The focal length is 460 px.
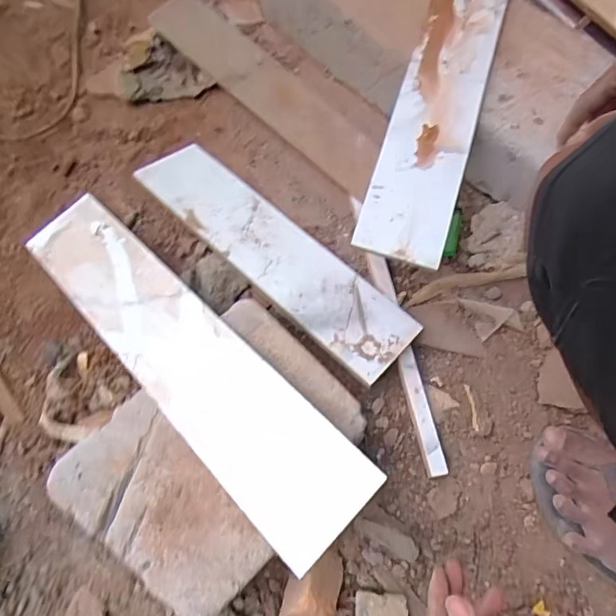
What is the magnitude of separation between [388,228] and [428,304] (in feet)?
0.405

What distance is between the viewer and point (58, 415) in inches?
19.41

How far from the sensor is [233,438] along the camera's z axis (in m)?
0.407

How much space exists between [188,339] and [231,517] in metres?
0.169

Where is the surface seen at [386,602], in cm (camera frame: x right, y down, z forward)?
(7.1, 26.6, 41.9)

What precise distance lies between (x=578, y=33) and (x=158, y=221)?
0.591 m

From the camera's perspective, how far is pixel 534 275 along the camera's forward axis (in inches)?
11.66

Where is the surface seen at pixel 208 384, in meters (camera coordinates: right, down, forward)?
(-0.094, 0.071, 0.435)

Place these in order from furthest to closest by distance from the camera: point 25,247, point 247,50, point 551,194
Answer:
point 247,50 > point 25,247 > point 551,194

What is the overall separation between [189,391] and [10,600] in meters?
0.271

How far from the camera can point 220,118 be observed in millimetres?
633

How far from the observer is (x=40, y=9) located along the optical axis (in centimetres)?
66.0

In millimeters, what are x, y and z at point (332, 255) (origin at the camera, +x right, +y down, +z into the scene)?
(29, -64, 558)

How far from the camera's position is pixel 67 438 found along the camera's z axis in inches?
18.77

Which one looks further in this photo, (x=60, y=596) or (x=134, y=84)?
(x=134, y=84)

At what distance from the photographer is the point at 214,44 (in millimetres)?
636

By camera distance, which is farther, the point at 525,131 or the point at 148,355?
the point at 525,131

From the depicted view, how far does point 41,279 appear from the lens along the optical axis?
0.568 m

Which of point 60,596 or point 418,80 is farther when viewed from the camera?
point 418,80

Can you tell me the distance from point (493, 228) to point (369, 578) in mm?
402

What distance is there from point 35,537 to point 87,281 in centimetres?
27.0

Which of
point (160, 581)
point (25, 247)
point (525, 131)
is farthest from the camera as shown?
point (25, 247)

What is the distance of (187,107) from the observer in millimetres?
641
